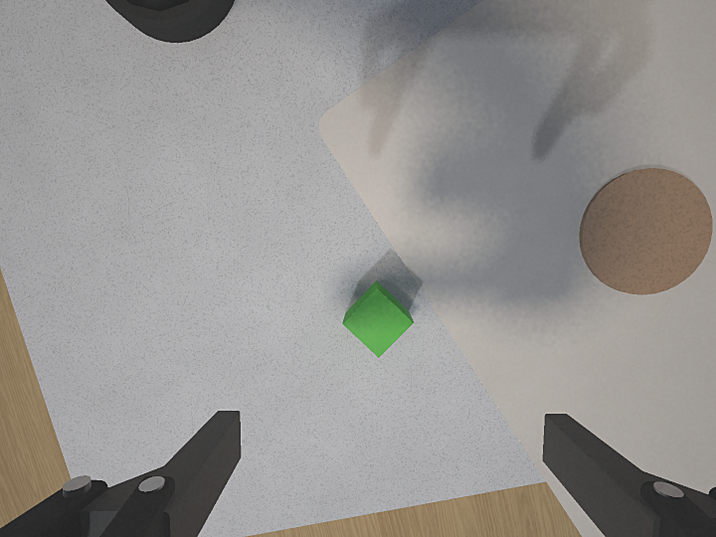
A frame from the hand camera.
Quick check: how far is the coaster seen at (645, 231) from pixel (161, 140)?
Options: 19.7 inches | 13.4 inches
13.4 inches
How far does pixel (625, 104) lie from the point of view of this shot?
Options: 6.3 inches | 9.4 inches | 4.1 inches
9.4 inches
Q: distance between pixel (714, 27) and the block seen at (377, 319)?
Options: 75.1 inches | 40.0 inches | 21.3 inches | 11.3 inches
11.3 inches
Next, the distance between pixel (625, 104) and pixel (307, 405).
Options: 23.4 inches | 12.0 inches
12.0 inches
